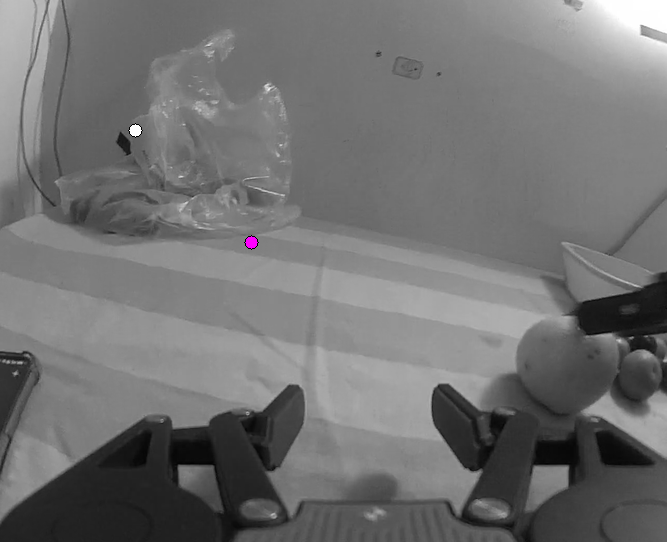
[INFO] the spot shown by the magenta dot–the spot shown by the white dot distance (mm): 183
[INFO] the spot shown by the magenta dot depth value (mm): 391
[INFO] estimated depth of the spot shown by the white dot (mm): 362
